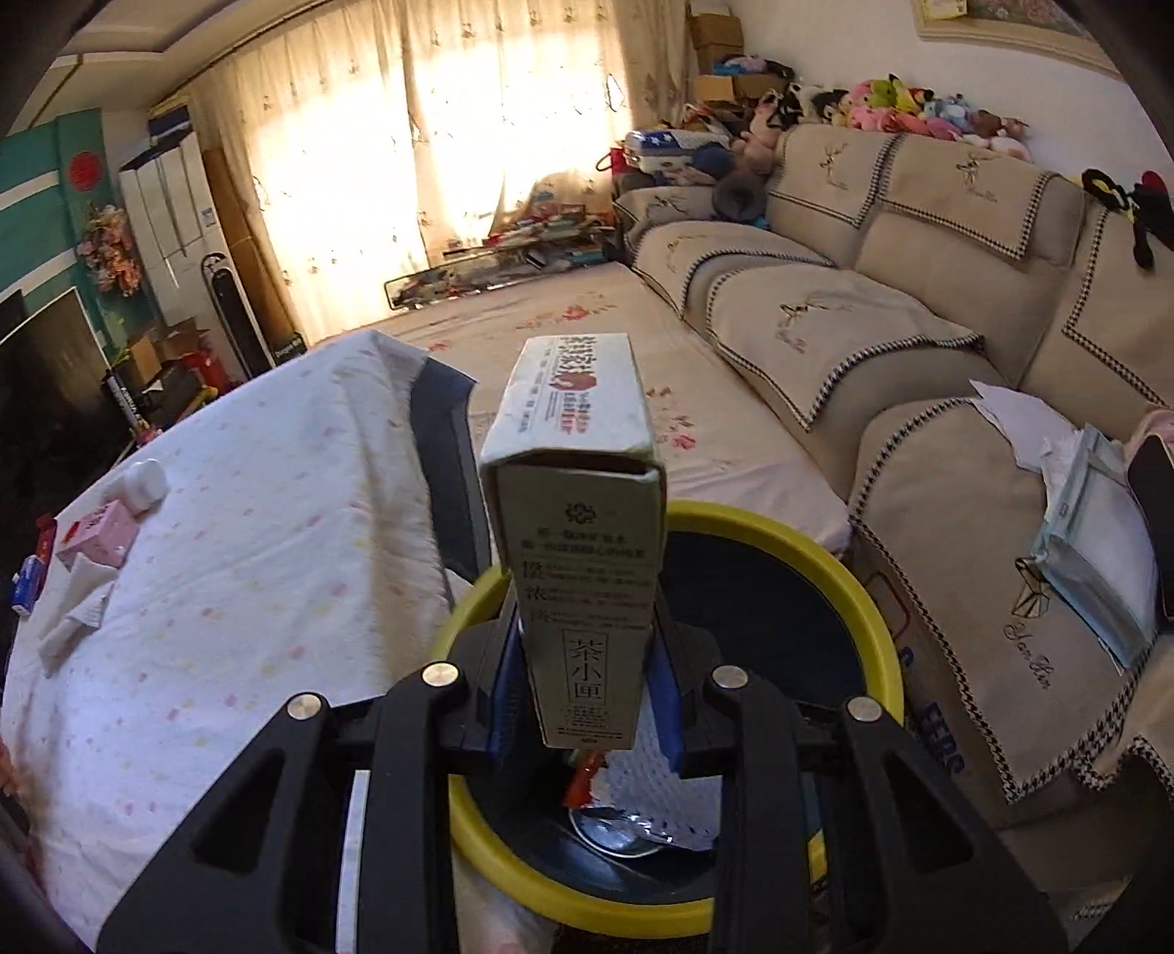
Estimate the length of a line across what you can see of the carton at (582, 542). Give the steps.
Actual size ~ 2.9 cm
Edge pixels: (502, 559), (665, 525)
Size in the image = sqrt((665 - 502)**2 + (559 - 525)**2) = 167 px
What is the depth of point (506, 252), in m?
2.197
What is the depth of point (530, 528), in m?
0.075
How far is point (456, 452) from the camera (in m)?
0.526
